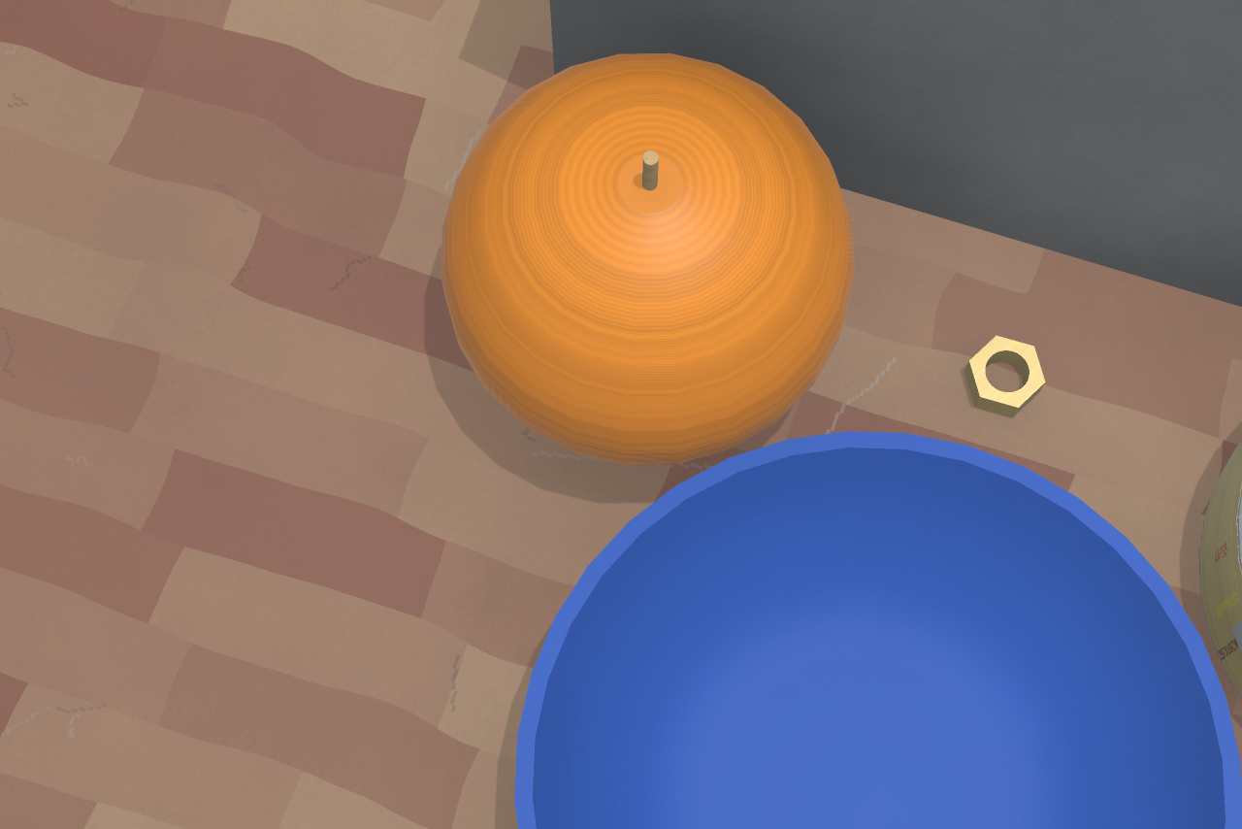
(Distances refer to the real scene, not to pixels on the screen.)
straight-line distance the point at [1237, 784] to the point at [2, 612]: 22.3 centimetres
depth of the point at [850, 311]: 41.8 centimetres
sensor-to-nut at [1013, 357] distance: 41.1 centimetres
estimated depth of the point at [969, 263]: 42.1 centimetres
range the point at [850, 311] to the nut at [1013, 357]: 3.2 centimetres
